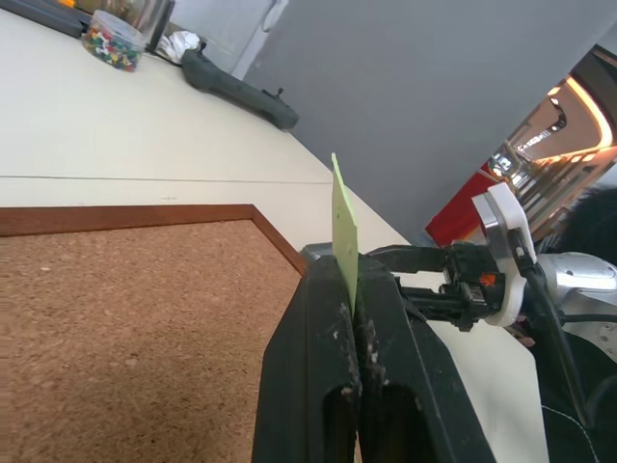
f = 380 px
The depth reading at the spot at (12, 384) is 128 millimeters.
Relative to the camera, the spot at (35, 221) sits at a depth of 183 millimeters.
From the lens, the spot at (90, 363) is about 149 millimeters away.
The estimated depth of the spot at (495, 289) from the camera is 281 millimeters.
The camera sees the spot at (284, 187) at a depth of 472 millimeters.
